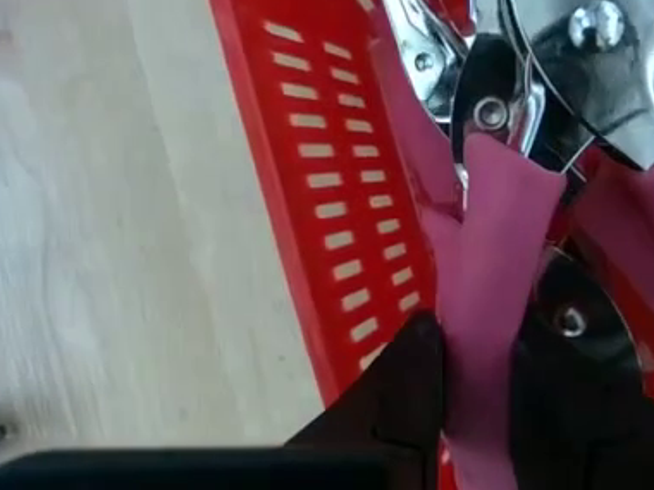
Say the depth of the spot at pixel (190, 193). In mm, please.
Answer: Approximately 188 mm.
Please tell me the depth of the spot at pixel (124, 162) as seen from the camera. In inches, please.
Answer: Approximately 7.7 in.
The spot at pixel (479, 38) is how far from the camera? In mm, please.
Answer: Approximately 89 mm.
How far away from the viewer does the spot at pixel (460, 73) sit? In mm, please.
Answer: Approximately 93 mm.
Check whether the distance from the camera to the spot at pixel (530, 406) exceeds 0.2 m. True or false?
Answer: False.
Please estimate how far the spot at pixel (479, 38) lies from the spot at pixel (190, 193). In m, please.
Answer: Approximately 0.121 m.
